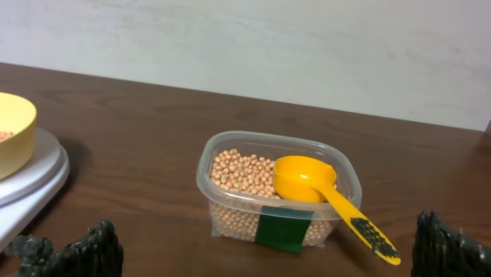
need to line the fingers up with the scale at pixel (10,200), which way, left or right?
left
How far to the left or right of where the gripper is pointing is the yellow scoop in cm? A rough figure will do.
right 4
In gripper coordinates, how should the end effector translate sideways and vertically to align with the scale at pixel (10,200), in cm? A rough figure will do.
left 23 and down 8
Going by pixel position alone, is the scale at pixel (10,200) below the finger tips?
no
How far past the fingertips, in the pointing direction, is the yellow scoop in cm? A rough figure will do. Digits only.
20
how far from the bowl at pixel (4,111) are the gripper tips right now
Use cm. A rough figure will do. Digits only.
35
